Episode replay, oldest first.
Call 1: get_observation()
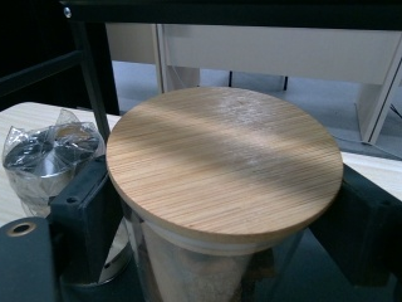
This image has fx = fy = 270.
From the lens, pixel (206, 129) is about 0.072 m away.
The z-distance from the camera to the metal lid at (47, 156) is 0.145 m.
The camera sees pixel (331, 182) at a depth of 0.062 m.
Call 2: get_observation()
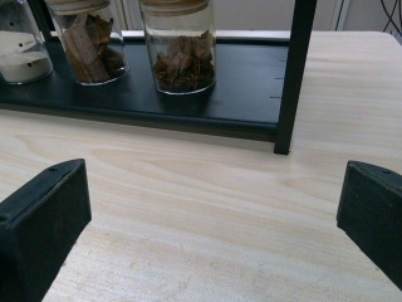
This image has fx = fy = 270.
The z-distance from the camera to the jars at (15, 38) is 0.277 m.
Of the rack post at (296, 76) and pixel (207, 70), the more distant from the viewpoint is pixel (207, 70).
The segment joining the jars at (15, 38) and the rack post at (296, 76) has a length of 0.286 m.
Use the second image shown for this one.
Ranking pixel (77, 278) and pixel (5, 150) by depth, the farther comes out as pixel (5, 150).
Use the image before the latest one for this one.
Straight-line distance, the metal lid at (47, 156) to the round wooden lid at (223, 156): 0.120 m.
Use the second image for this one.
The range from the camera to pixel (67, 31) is 0.258 m.
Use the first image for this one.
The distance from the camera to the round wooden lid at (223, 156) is 0.065 m.
